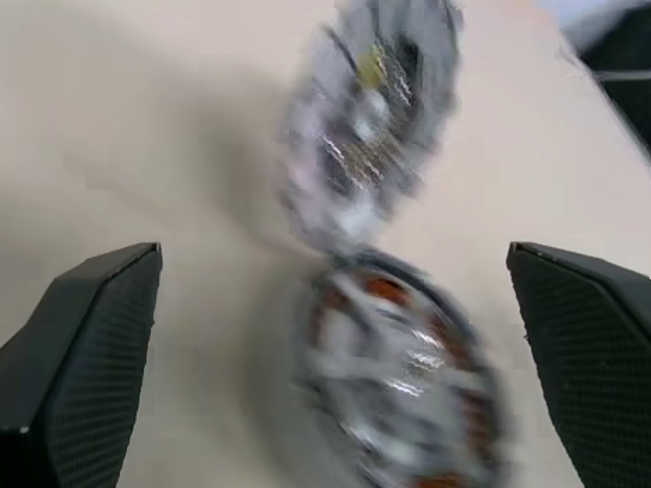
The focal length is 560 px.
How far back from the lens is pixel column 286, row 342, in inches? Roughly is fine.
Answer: 7
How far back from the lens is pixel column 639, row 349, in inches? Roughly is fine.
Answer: 3
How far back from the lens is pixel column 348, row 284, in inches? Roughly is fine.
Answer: 8
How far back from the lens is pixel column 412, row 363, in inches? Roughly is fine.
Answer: 8
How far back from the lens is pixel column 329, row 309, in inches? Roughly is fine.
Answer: 8
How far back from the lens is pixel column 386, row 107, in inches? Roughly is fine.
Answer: 8
